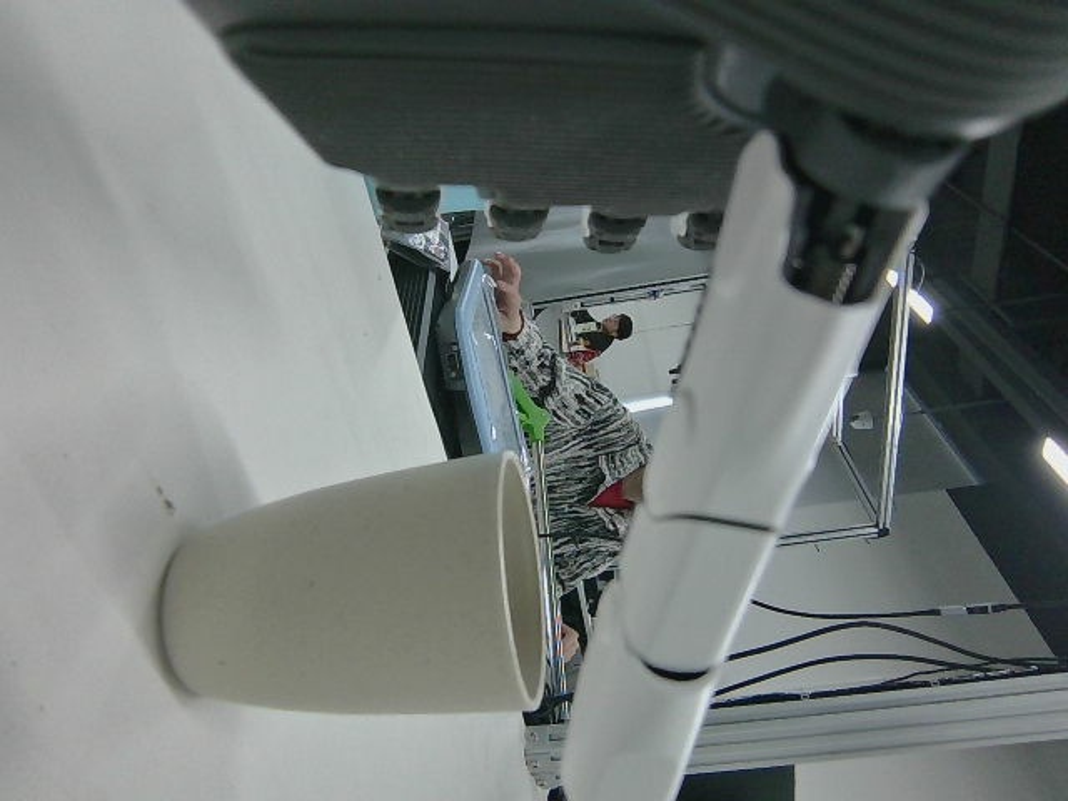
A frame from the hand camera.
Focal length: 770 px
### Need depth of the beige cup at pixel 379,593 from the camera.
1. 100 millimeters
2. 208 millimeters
2. 208 millimeters

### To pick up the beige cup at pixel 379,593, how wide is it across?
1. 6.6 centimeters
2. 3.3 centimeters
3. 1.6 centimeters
1. 6.6 centimeters

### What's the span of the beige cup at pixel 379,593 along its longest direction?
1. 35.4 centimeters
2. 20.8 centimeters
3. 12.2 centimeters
3. 12.2 centimeters

